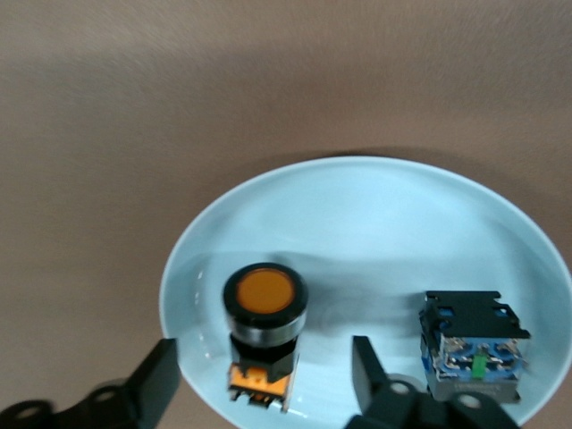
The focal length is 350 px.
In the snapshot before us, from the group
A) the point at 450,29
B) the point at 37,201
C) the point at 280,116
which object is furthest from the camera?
the point at 37,201

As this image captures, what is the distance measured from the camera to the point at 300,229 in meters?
0.15

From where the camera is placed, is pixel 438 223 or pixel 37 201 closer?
pixel 438 223

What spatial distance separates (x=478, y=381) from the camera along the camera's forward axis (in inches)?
5.62

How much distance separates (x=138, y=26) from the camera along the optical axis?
0.13m

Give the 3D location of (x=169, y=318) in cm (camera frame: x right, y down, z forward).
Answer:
(-6.0, 5.0, 17.3)

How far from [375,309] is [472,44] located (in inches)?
4.65

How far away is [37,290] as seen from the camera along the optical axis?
20.4cm

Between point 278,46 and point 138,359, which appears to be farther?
point 138,359

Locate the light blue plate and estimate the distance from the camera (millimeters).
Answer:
(376, 214), 146 millimeters

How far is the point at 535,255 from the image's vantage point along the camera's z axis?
13.6 centimetres

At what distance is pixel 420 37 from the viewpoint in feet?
0.39

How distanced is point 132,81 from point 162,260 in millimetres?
87

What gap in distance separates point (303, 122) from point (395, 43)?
1.67 inches

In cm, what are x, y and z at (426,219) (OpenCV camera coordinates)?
(5.7, 0.0, 14.4)

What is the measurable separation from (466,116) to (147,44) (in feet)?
0.41

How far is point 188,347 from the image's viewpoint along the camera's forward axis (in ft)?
0.61

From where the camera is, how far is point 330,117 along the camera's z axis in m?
0.13

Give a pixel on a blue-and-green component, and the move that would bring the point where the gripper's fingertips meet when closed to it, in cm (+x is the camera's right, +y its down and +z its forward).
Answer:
(475,349), offset (8.5, -1.0, -2.7)

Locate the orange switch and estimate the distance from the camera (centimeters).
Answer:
(263, 325), 13.0 centimeters
